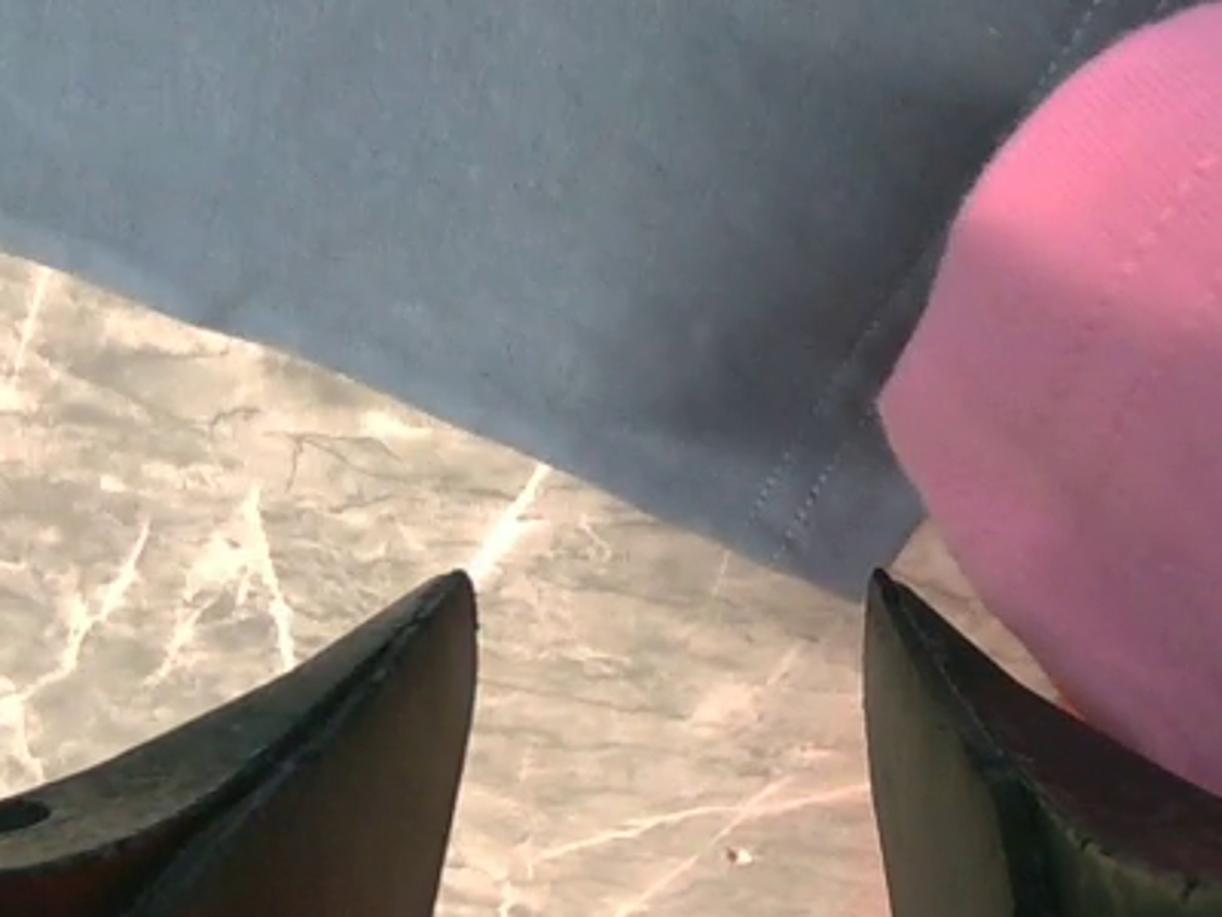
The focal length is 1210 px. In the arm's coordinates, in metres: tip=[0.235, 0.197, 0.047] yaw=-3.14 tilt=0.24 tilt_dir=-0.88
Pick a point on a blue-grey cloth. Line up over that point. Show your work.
Blue-grey cloth: at (545, 81)
Spot straight below the gripper: (713, 428)
Gap right in the image ≈ -0.020 m
Gap up in the image ≈ 0.052 m
Image right, in the arm's axes = (cos(yaw), sin(yaw)) = (cos(-3.14), sin(-3.14)) = (-1.000, -0.002)
Image up, in the arm's axes = (-sin(yaw), cos(yaw)) = (0.002, -1.000)
Move = gap right * image right + gap up * image up = -0.020 * (-1.000, -0.002) + 0.052 * (0.002, -1.000) = (0.020, -0.052) m
New position = tip + move = (0.235, 0.197) + (0.020, -0.052) = (0.255, 0.145) m
Length of the move = sqrt(0.020^2 + (-0.052)^2) = 0.056 m
Already lined up (within 0.02 m)? 0.056 >= 0.02, so no
